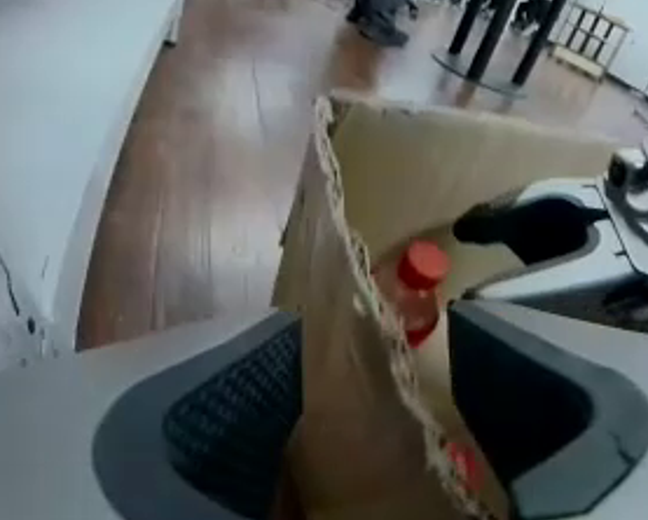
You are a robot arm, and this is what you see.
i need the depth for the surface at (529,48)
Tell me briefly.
Maybe 1.44m.
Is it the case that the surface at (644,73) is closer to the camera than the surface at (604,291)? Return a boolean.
False
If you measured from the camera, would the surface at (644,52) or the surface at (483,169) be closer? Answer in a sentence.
I'd say the surface at (483,169).
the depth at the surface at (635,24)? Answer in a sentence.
The surface at (635,24) sits about 2.76m away.
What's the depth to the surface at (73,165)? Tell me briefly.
Around 0.26m.
